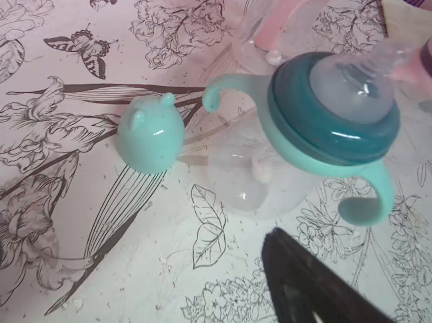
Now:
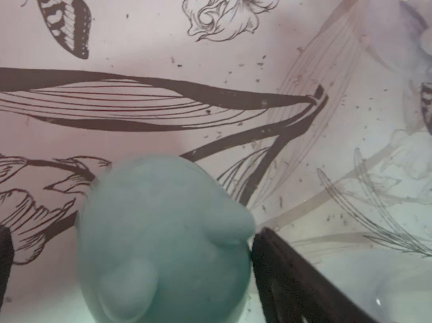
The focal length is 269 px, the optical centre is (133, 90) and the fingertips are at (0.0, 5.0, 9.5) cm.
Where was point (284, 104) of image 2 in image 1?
[198, 91]
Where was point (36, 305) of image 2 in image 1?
[91, 167]
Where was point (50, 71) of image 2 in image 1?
[90, 84]
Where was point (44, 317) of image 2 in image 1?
[95, 171]
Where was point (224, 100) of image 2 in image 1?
[168, 90]
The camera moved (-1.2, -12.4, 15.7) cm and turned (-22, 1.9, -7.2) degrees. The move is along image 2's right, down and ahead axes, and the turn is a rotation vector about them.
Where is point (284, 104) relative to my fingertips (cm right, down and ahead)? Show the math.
Match in image 1: (198, 91)
Lens distortion: small
With the camera's turn undone = (198, 91) rotated by (22, -1.9, 7.2) degrees = (199, -8)
Shift in y = -8 − 104 = -112 px
Pixels from centre = -8 − 90 = -98 px
Depth = (focal length × move down − pixels from centre × move ahead) ÷ shift = (269 × (-12.4) − (-98) × 15.7) ÷ (-112) = (-3335.6 − (-1538.6)) ÷ (-112) = -1797 ÷ (-112) = 16.0 cm
Right of the camera = (x − centre x) × depth ÷ focal length = (284 − 133) × 16.0 ÷ 269 = 9.0 cm
Down from the camera = (y − centre y) × depth ÷ focal length = (104 − 90) × 16.0 ÷ 269 = 0.8 cm
From the fingertips = (right, down, depth) − fingertips = (9.0, 0.8, 16.0) − (0.0, 5.0, 9.5) = (9.0, -4.2, 6.5) cm
Is that point where the fingertips would close? no
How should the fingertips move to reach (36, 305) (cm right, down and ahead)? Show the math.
Match in image 1: (91, 167)
Lens distortion: small
With the camera's turn undone = (91, 167) rotated by (22, -1.9, 7.2) degrees = (80, 56)
Shift in y = 56 − 305 = -249 px
Pixels from centre = 56 − 90 = -34 px
Depth = (focal length × move down − pixels from centre × move ahead) ÷ shift = (269 × (-12.4) − (-34) × 15.7) ÷ (-249) = (-3335.6 − (-533.8)) ÷ (-249) = -2801.8 ÷ (-249) = 11.3 cm
Right of the camera ≈ -4.1 cm
Down from the camera ≈ 8.5 cm
From the fingertips = (right, down, depth) − fingertips = (-4.1, 8.5, 11.3) − (0.0, 5.0, 9.5) = (-4.1, 3.5, 1.8) cm
Is that point where the fingertips would close? no
